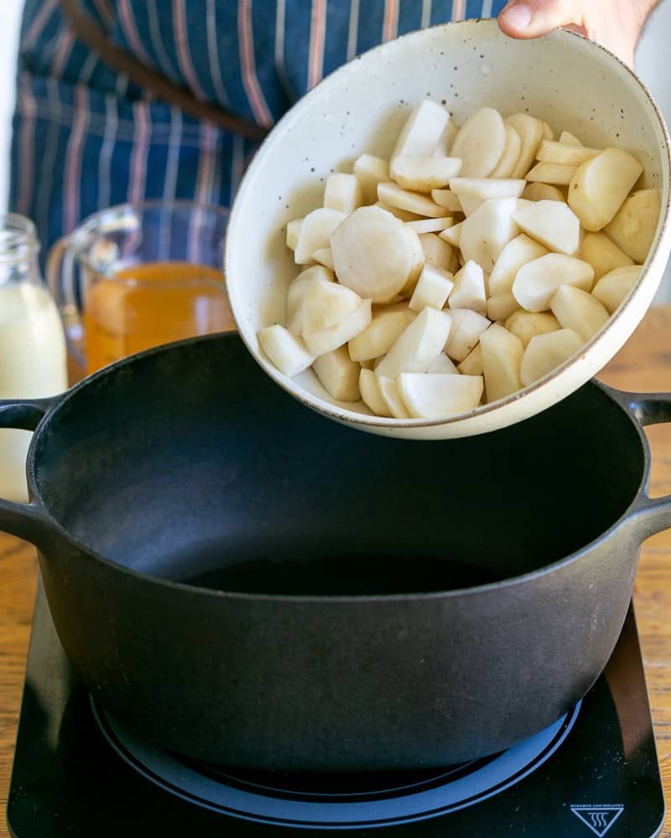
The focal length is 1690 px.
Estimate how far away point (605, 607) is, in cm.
70.8
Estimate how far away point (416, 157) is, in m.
0.821
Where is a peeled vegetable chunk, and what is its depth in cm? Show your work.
Pixel: (375, 254)
Endpoints: (347, 216), (401, 288)
Apparent span = √((401 - 347)² + (288 - 216)²) = 90 px
True span ≈ 4.2 cm
Distance = focal length · true span / apparent span = 1690 · 4.2 / 90 = 78.9 cm
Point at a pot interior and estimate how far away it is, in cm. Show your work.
Pixel: (319, 482)
Endpoints: (34, 461), (630, 503)
Apparent span = √((630 - 34)² + (503 - 461)²) = 597 px
True span ≈ 31.3 cm
Distance = focal length · true span / apparent span = 1690 · 31.3 / 597 = 88.6 cm
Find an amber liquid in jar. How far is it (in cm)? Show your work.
Pixel: (152, 308)
Endpoints: (85, 327), (224, 288)
Apparent span = √((224 - 85)² + (327 - 288)²) = 144 px
True span ≈ 9.0 cm
Distance = focal length · true span / apparent span = 1690 · 9.0 / 144 = 105.6 cm
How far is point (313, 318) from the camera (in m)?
0.792
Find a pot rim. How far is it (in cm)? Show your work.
Pixel: (307, 600)
Endpoints: (30, 478), (609, 537)
Apparent span = √((609 - 30)² + (537 - 478)²) = 582 px
True span ≈ 23.7 cm
Distance = focal length · true span / apparent span = 1690 · 23.7 / 582 = 68.8 cm
